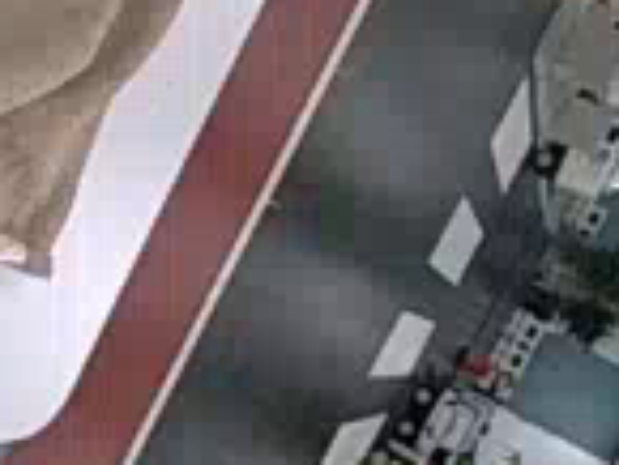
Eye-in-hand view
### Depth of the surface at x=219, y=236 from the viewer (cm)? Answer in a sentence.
The distance between the lens and the surface at x=219, y=236 is 307 centimeters.

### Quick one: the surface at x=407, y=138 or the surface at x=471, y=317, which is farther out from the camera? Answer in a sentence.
Of the surface at x=471, y=317 and the surface at x=407, y=138, the one with the larger depth is the surface at x=471, y=317.

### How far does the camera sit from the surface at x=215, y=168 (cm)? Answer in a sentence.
The estimated depth of the surface at x=215, y=168 from the camera is 279 centimeters.

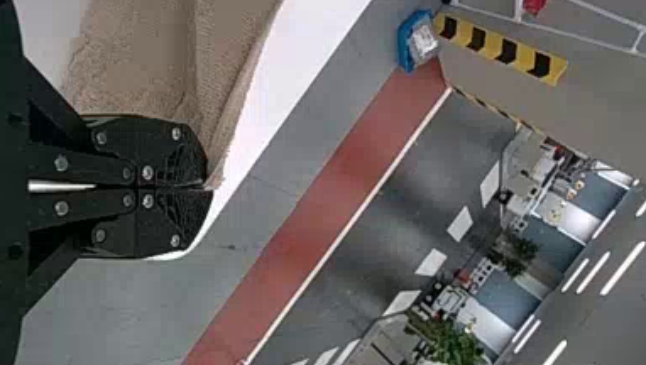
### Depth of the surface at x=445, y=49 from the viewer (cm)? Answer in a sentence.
The distance between the lens and the surface at x=445, y=49 is 242 centimeters.

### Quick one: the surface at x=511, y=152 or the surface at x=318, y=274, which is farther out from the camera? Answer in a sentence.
Of the surface at x=318, y=274 and the surface at x=511, y=152, the one with the larger depth is the surface at x=511, y=152.

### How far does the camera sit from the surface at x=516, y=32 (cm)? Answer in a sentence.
The estimated depth of the surface at x=516, y=32 from the camera is 195 centimeters.

